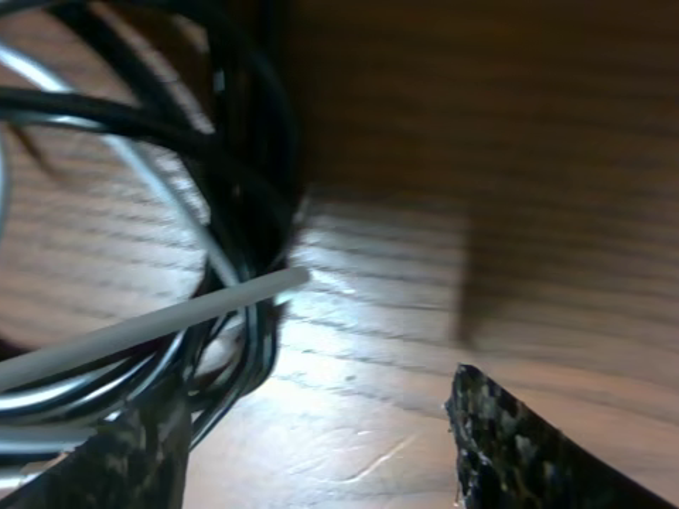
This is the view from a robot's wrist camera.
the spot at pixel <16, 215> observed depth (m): 0.096
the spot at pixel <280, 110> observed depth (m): 0.082
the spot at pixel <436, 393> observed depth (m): 0.115
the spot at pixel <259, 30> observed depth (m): 0.080
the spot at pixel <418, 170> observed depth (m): 0.091
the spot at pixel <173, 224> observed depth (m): 0.097
